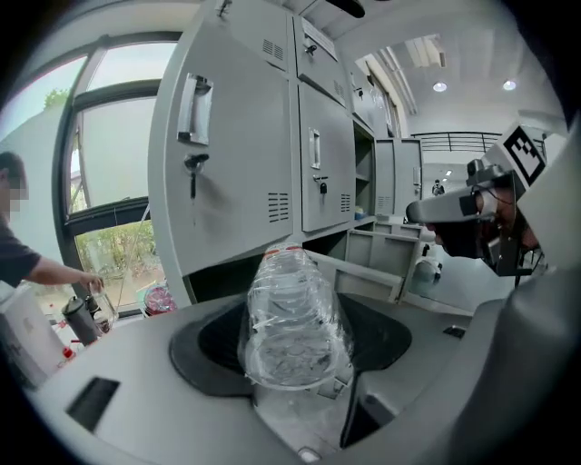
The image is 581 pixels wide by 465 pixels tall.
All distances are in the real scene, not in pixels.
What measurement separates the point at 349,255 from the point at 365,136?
0.615 metres

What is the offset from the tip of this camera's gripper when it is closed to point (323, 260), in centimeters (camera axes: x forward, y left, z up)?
(16.2, -5.9, -0.7)

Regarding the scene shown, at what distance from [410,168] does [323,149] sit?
0.578 metres

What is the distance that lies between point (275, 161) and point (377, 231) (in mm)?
691

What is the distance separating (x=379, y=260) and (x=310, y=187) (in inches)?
15.22

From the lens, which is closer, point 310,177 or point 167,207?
point 167,207

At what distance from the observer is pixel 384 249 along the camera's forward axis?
44.7cm

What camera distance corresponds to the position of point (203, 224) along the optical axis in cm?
16.5

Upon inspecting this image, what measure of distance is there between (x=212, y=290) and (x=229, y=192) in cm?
48.8

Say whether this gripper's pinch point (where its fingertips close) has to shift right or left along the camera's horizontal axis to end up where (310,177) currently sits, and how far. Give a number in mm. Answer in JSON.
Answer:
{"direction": "right", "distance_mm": 42}

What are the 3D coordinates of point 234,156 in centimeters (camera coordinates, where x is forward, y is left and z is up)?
(19.3, 8.9, 11.8)

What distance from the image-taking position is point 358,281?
0.732 feet

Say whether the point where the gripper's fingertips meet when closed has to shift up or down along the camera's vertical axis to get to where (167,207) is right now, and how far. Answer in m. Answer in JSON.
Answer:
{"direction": "up", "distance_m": 0.080}

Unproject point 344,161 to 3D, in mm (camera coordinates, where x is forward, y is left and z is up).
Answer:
(437, -190, 246)

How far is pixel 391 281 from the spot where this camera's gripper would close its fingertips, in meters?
0.169

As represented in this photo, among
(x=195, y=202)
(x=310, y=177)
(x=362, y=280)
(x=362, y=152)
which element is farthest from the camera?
(x=362, y=152)

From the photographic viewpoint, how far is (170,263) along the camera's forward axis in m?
0.191

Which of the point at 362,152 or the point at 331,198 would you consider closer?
the point at 331,198

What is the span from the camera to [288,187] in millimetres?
319

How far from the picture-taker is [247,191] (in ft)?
0.742

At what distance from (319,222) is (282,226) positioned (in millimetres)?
120

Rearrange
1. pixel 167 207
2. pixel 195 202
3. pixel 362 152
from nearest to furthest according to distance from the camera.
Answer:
pixel 167 207 → pixel 195 202 → pixel 362 152

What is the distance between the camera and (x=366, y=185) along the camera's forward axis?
728 mm

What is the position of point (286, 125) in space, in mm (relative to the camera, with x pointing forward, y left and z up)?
(285, 11, 254)

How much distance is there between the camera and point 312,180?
0.347 metres

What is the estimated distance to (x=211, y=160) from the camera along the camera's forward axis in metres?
0.160
